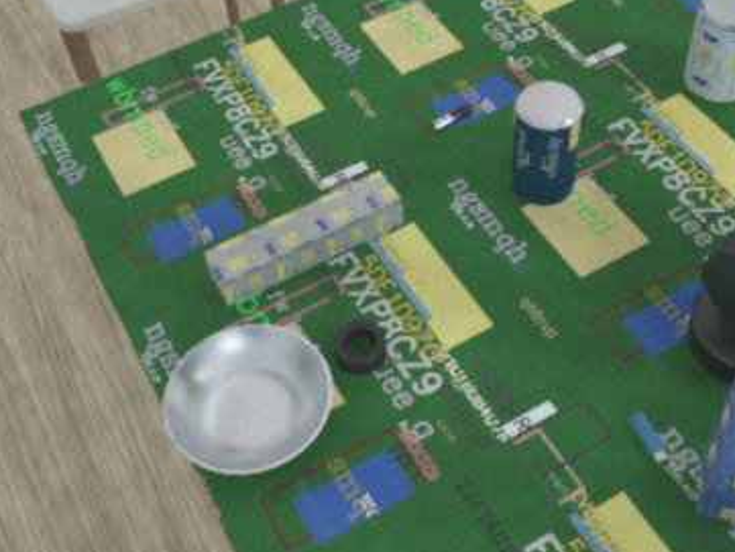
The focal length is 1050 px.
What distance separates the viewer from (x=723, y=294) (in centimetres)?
88.5

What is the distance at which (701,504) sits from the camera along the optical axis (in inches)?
34.01

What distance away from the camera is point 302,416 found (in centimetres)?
95.7

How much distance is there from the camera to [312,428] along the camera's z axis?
0.933m

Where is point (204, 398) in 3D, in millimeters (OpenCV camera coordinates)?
(-151, 113, 977)

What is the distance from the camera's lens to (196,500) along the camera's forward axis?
178.1 cm

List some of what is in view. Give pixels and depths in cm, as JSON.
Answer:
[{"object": "can", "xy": [725, 43], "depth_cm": 108.9}, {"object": "bowl", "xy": [247, 400], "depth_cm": 97.5}]

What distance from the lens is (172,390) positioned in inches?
37.75

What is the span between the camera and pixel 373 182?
107.3 cm

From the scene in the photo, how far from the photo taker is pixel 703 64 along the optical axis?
112.6 centimetres
